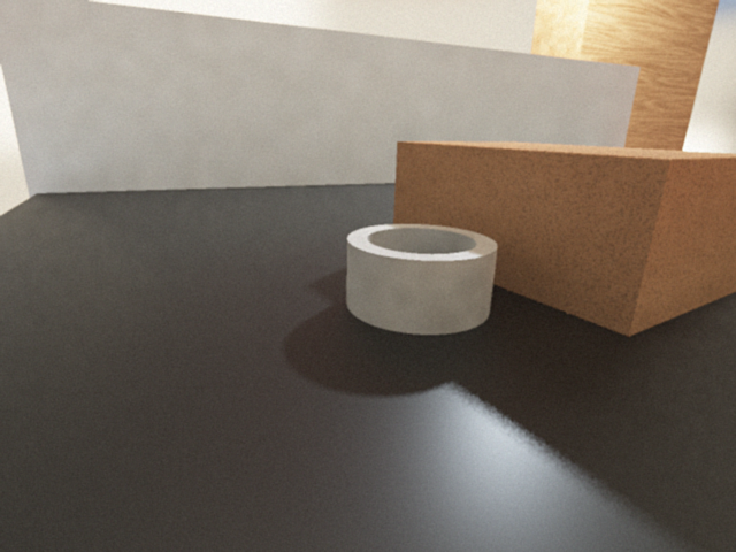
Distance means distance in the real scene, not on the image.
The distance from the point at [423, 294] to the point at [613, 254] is 12 centimetres.
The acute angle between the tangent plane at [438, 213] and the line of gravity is 0°.
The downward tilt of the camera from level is 19°.
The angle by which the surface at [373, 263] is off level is 90°.
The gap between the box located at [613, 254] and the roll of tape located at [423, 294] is 3 centimetres.
